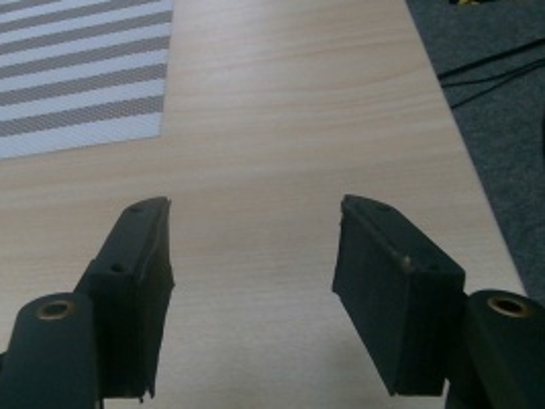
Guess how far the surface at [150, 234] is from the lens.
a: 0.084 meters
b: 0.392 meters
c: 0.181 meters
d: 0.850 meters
a
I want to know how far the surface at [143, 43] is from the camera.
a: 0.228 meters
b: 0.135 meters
a
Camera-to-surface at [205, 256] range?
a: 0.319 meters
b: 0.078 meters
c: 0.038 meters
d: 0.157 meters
d
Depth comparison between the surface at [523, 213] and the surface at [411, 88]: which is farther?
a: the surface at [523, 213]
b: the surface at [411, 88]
a
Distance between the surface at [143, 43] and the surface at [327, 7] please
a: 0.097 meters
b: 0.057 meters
a
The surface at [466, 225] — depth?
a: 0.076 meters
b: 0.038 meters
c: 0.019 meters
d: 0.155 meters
d
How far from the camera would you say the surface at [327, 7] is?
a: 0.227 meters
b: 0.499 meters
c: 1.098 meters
a
